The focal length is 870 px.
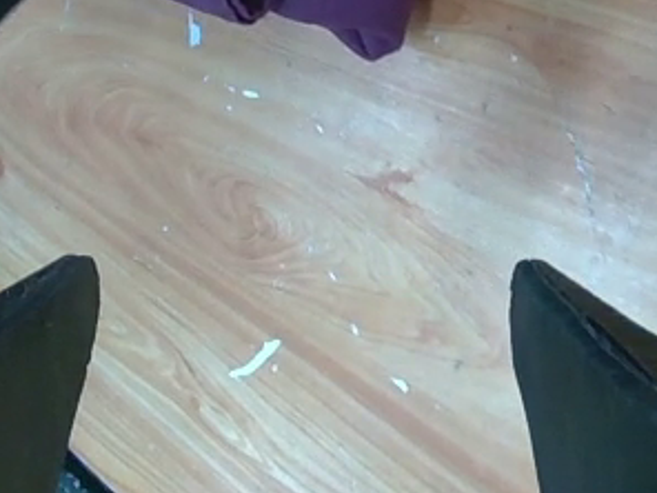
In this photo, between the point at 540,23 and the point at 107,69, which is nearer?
the point at 540,23

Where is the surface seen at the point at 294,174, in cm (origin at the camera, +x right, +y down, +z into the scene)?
(-1.3, -2.8, 32.8)

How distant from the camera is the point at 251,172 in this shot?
0.343m

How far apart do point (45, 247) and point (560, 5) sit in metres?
0.298

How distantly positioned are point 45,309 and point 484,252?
0.180 meters

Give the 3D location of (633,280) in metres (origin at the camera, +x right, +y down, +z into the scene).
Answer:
(0.088, 0.010, 0.249)

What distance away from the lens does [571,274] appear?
10.29 inches

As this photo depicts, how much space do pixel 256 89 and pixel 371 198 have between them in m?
0.069

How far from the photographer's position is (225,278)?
361 mm

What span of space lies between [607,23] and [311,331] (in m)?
0.158

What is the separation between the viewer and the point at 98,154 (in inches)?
16.02

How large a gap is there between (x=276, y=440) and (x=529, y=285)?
0.764 feet

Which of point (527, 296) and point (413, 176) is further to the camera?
point (413, 176)

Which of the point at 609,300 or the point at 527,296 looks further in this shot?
the point at 609,300

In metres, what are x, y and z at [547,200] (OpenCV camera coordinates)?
(0.067, -0.014, 0.263)

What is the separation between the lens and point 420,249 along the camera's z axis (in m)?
0.296

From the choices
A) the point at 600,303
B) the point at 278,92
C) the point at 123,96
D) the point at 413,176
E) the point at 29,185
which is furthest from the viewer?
the point at 29,185

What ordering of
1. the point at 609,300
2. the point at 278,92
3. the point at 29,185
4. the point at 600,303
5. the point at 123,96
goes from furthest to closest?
1. the point at 29,185
2. the point at 123,96
3. the point at 278,92
4. the point at 609,300
5. the point at 600,303

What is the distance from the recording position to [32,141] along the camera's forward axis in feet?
1.452

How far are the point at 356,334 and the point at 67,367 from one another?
18.9 centimetres

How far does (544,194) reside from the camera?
0.263 metres

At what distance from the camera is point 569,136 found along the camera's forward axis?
255mm

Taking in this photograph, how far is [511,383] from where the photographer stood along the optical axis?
0.918 ft
